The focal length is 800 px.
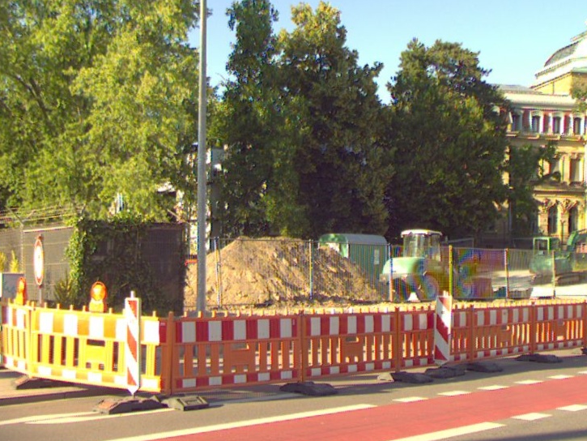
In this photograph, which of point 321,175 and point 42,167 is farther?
point 321,175

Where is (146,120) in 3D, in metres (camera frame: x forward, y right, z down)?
(35.42, -6.54, -4.25)

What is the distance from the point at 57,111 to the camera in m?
42.1

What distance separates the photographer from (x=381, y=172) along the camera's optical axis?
5196 cm

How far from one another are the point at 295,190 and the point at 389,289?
89.8 feet

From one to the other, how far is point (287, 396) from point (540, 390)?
3.49 metres

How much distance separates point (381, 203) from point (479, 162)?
7469 mm

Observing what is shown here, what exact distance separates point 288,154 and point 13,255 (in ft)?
107

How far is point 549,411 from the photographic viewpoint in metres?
9.28

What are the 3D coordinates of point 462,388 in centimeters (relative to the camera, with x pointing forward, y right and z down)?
(1122, 232, 224)

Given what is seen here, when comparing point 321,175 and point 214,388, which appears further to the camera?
point 321,175

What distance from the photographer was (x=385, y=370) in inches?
525

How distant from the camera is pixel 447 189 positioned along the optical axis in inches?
2078

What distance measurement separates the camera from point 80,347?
1300cm

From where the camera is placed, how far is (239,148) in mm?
49304

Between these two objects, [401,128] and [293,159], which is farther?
[401,128]

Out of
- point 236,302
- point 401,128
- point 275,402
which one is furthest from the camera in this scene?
point 401,128

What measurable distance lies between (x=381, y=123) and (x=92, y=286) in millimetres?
40318

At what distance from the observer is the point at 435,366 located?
1321 centimetres

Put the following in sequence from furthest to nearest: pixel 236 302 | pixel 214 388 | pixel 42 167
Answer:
pixel 42 167 → pixel 236 302 → pixel 214 388

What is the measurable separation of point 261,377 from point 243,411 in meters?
1.66

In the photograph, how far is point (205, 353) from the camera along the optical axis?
1401 centimetres

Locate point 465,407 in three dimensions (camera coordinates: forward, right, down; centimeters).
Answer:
(958, 202, 213)
